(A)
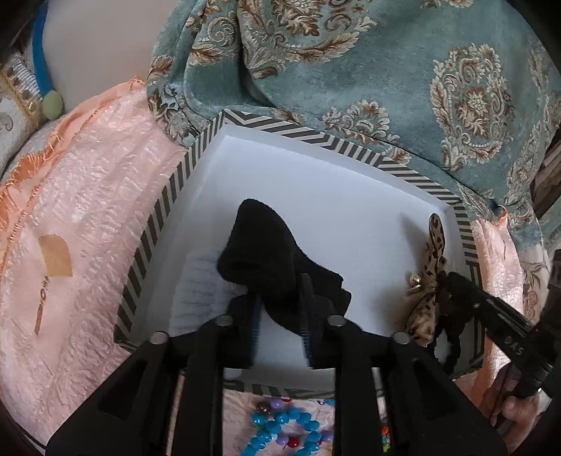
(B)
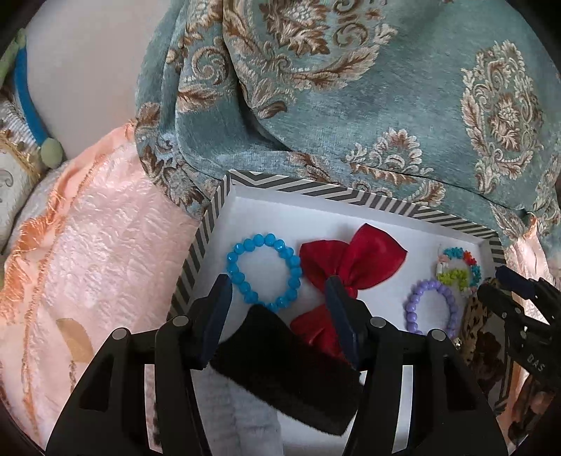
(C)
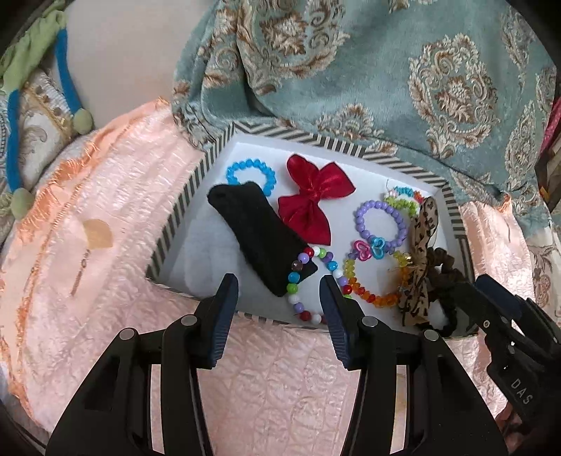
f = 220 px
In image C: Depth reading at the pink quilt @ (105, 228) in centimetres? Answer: 20.4 centimeters
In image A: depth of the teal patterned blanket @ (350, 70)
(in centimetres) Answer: 20.6 centimeters
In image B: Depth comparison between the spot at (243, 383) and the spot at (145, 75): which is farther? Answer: the spot at (145, 75)
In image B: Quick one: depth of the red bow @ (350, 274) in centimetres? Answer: 15.1 centimeters
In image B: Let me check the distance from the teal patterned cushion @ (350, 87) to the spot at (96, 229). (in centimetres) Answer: 30.8 centimeters
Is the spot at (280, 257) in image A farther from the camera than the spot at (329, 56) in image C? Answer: no
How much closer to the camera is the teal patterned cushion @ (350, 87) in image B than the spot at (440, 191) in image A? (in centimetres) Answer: 4.7 centimeters
